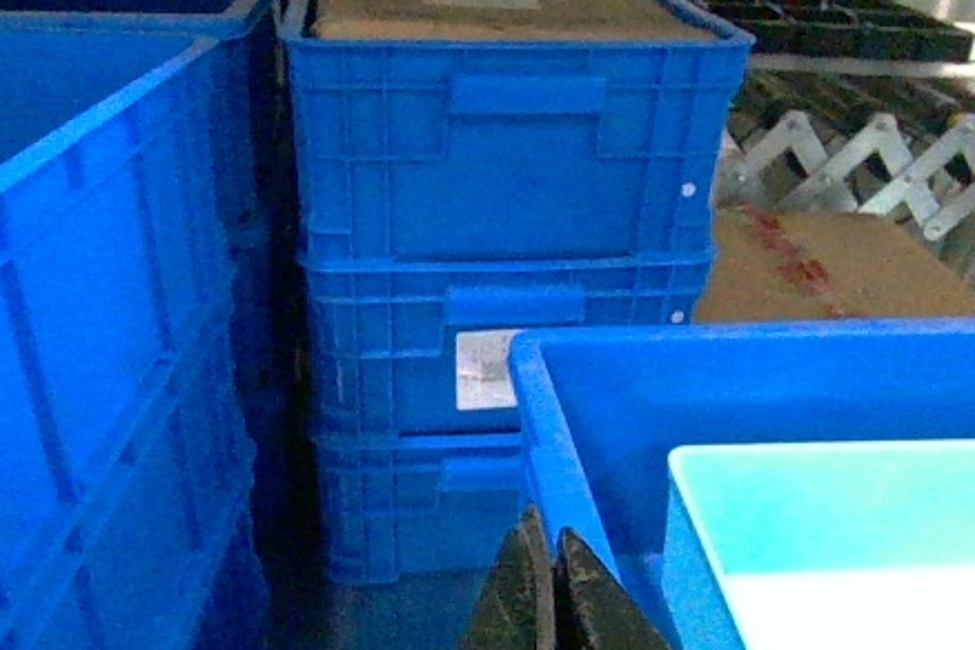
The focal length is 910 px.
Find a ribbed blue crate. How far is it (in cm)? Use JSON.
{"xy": [444, 152], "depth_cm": 61.6}
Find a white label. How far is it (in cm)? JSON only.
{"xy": [481, 352], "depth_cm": 69.2}
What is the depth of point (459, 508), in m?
0.772
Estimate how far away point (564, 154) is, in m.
0.629
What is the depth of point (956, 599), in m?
0.568
